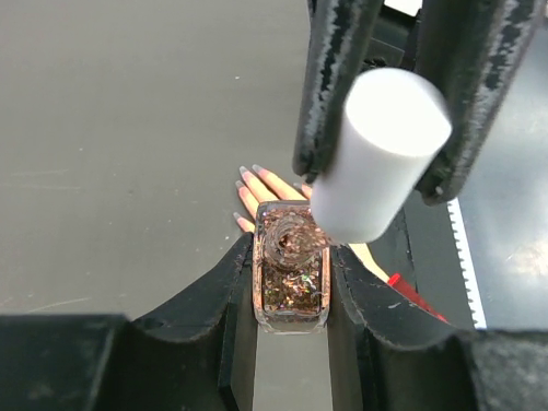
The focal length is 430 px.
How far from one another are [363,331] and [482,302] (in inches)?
16.79

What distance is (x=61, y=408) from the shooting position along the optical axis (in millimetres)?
32

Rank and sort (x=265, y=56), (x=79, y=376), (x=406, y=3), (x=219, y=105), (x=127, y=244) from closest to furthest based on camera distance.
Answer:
(x=79, y=376) < (x=406, y=3) < (x=127, y=244) < (x=219, y=105) < (x=265, y=56)

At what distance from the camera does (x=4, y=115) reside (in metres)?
0.499

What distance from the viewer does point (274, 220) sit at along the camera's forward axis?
120 millimetres

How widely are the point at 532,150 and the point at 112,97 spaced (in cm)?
53.0

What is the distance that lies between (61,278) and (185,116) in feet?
0.734

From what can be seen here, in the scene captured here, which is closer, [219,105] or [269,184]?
[269,184]

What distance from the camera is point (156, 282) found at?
429 millimetres

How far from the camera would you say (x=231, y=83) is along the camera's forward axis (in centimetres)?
54.1

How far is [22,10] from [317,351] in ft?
1.889

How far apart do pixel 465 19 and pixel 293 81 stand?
20.24 inches

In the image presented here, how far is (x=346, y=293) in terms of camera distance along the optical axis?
9.4 centimetres

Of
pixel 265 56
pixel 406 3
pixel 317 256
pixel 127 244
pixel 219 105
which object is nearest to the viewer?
pixel 317 256

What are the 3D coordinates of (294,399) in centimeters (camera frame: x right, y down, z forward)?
(1.9, 17.6, 39.2)

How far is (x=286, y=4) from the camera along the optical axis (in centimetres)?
61.2

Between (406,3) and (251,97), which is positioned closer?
(406,3)

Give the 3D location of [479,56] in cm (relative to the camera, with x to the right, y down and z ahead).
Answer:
(2.7, -1.9, 5.3)

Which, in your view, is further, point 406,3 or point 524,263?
point 524,263

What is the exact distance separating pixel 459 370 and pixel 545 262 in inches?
20.33

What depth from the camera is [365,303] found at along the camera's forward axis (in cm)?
8.8

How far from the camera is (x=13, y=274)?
1.388 ft

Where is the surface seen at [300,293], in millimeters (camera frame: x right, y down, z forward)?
(7, 24, 115)
